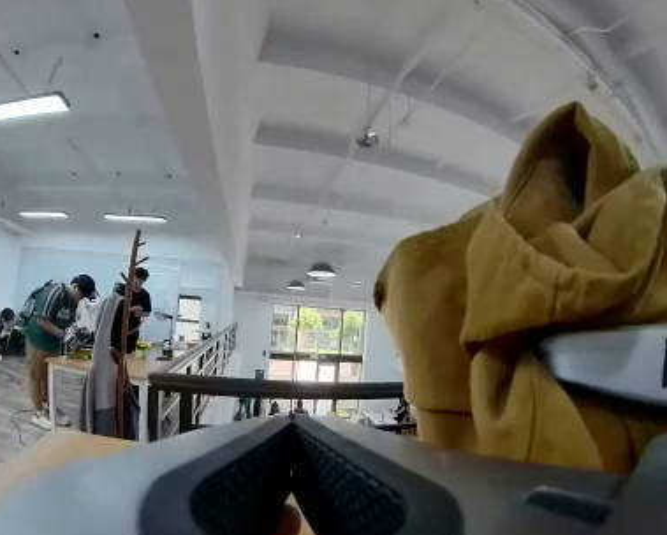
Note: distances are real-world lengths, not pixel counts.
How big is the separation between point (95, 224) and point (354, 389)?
5.611 metres

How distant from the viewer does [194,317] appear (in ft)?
15.352

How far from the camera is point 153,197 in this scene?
4.220 metres

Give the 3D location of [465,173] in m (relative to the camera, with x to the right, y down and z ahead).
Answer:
(2.119, -1.502, 4.022)

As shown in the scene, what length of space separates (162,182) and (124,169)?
701 mm

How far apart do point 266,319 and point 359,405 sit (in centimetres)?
340.9

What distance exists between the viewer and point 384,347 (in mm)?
6117

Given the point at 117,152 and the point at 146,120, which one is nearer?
the point at 146,120

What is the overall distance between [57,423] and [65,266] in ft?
13.154

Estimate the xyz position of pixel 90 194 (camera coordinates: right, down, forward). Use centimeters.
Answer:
(-457.3, -153.0, 374.3)

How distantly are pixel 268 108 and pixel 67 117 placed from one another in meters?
2.608

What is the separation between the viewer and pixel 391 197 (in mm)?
4777

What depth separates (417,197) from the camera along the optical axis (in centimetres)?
470.6

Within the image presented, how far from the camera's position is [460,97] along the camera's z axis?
240.6cm

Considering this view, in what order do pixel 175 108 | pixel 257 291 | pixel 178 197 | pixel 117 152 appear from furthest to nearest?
pixel 257 291
pixel 178 197
pixel 117 152
pixel 175 108

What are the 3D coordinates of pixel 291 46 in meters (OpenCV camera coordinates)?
(-0.296, -1.936, 1.938)

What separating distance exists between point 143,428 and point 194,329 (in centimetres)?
349.3

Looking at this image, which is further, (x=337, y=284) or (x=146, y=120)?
(x=337, y=284)

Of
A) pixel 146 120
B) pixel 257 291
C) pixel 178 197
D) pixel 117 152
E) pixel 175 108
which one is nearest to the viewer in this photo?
pixel 175 108

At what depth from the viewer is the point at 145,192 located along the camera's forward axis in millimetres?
3979

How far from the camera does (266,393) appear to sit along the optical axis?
1.062 metres

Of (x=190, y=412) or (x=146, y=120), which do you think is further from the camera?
(x=146, y=120)

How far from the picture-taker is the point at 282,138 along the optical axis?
326.8 centimetres
